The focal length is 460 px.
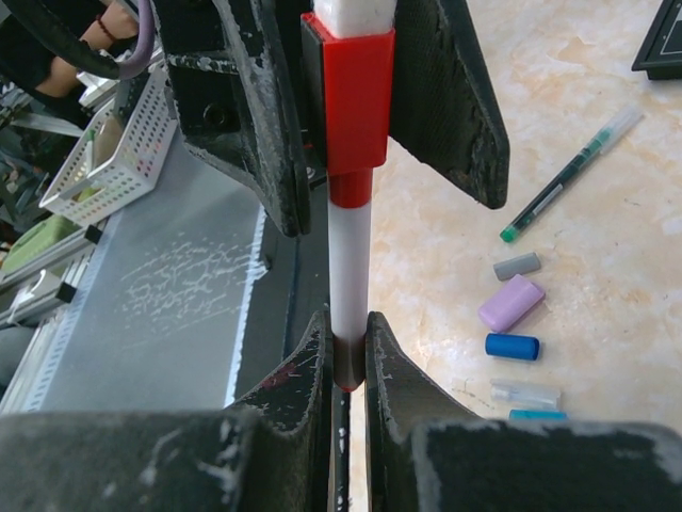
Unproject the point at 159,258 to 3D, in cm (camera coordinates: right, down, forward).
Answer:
(-24.9, 0.4, 64.8)

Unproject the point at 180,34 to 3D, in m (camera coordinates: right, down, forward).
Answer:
(-0.042, -0.058, 0.123)

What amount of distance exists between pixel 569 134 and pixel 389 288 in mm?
195

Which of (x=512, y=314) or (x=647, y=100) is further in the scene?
(x=647, y=100)

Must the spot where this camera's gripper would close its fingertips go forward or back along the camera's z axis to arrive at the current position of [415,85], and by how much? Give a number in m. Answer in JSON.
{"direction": "back", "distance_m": 0.049}

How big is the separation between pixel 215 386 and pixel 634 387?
0.34 metres

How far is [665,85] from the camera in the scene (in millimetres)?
338

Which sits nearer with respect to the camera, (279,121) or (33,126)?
(279,121)

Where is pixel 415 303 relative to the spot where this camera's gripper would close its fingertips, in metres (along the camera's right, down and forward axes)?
(0.055, 0.016, 0.217)

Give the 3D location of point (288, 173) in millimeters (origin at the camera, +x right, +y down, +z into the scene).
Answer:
(-8, -13, 75)

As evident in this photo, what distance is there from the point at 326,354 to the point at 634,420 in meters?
0.22

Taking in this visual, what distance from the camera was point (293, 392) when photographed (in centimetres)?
8.4

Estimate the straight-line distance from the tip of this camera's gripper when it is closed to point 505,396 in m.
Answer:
0.18

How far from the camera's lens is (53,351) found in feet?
2.23

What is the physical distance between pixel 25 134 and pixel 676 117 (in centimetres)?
378.0

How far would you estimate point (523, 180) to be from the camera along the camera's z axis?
36.8cm

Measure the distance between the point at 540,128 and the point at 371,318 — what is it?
0.33m

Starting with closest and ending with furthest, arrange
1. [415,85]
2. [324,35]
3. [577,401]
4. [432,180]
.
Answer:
[324,35] → [415,85] → [577,401] → [432,180]

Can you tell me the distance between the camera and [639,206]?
0.983 ft

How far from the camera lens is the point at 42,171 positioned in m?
3.35

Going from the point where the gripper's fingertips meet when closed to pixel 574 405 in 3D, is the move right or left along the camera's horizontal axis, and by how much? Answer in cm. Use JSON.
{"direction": "right", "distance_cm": 13.2}

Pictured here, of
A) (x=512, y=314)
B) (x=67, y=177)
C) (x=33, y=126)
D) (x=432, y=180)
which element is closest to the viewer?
(x=512, y=314)

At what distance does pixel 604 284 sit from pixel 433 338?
0.12 meters

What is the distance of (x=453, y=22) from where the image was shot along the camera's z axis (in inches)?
3.26

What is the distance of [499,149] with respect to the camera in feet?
0.26

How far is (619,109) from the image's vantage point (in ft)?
1.15

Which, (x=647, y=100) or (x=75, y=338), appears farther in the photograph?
(x=75, y=338)
